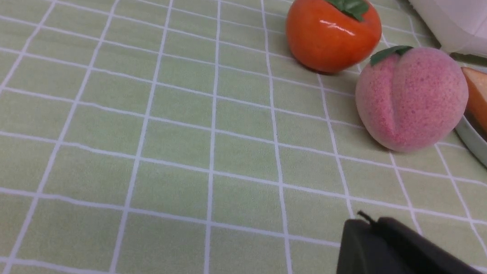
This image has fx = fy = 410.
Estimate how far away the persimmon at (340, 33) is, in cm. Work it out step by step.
True span ≈ 8.2 cm
Endpoints: (287, 18), (378, 44)
Span in the image = √((378 − 287)² + (44 − 18)²) = 95 px
Distance = focal length × true span / span in the image = 410 × 8.2 / 95 = 35.4 cm
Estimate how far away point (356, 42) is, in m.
0.34
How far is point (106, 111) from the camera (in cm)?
27.9
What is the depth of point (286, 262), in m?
0.23
